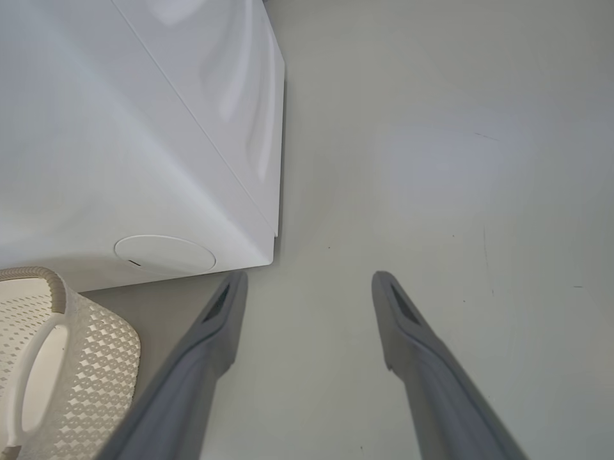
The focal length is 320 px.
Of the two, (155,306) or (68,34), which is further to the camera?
(155,306)

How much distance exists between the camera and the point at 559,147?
1.152ft

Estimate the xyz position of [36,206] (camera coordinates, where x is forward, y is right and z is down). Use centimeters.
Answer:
(25.9, -23.4, -2.0)

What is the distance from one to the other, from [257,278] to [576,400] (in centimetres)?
32.6

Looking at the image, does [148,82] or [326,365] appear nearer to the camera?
[148,82]

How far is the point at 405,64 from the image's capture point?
0.502 m

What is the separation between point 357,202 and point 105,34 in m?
0.307

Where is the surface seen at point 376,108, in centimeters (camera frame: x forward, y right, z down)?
(47.5, 10.7, -18.4)

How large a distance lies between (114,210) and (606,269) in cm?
44.7

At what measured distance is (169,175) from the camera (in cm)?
23.0

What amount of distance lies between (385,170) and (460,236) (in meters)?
0.130

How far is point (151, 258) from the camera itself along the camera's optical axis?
1.165 ft

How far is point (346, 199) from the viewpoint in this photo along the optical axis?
413 mm

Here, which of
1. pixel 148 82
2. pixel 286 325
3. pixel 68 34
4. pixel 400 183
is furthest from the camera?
pixel 400 183

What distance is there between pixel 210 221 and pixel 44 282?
21.7 centimetres

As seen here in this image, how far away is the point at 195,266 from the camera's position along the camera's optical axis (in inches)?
14.89

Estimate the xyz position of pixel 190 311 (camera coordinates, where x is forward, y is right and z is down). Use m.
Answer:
(0.404, -0.151, 0.107)

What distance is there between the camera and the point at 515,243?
318 mm

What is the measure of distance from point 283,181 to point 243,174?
141mm

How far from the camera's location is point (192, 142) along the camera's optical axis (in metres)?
0.240

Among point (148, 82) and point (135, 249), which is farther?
point (135, 249)

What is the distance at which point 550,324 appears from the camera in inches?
10.81

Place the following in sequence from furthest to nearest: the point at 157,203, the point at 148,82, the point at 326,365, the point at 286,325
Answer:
the point at 286,325 > the point at 326,365 > the point at 157,203 > the point at 148,82
